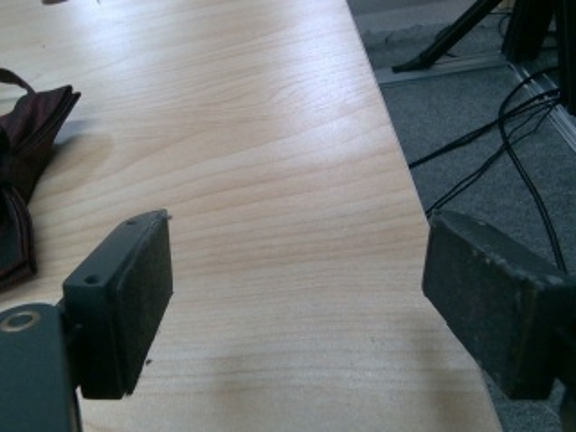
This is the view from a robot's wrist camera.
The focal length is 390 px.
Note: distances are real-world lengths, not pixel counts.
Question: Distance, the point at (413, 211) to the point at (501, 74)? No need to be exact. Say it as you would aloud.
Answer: One hundred twenty-six centimetres

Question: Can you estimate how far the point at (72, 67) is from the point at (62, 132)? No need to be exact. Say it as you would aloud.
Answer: Eight centimetres

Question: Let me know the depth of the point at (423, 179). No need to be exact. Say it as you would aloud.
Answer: Ninety-nine centimetres

